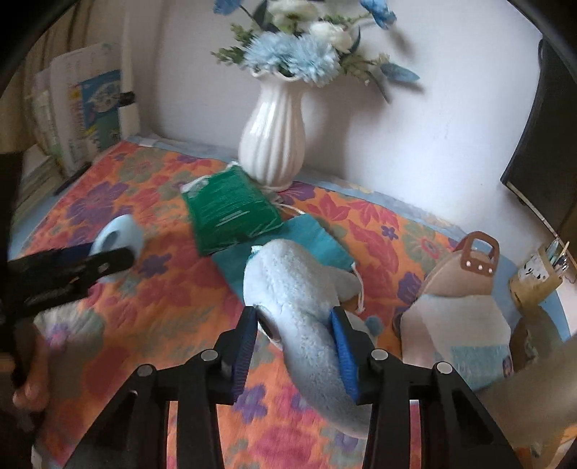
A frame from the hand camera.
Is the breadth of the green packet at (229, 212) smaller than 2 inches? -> No.
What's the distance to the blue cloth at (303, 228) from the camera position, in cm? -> 25.6 centimetres.
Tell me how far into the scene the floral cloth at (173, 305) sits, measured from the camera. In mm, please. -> 180 millimetres.
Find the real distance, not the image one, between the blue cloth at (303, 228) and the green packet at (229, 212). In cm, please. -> 8.8 centimetres.
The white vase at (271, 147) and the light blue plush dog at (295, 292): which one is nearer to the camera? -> The light blue plush dog.
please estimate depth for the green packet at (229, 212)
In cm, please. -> 24.7 centimetres.
